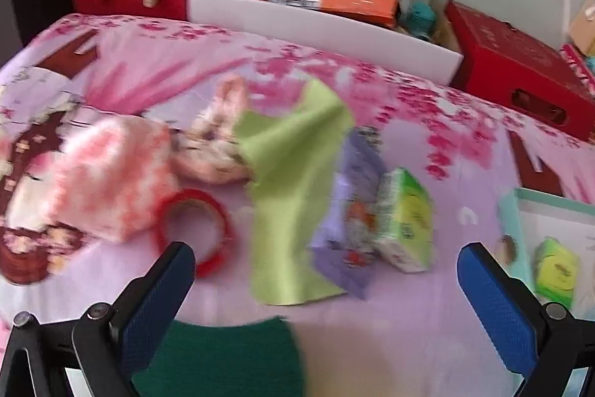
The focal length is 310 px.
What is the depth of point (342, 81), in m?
0.352
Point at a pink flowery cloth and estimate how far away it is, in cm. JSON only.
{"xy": [408, 380], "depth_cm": 15.6}
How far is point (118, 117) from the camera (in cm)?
18.4
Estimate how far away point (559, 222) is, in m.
0.268
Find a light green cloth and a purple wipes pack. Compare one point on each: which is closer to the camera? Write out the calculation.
Light green cloth: pixel (290, 153), depth: about 20.2 cm
Purple wipes pack: pixel (341, 245), depth: about 17.4 cm
Compare the depths: 17.4 < 20.2
Answer: purple wipes pack
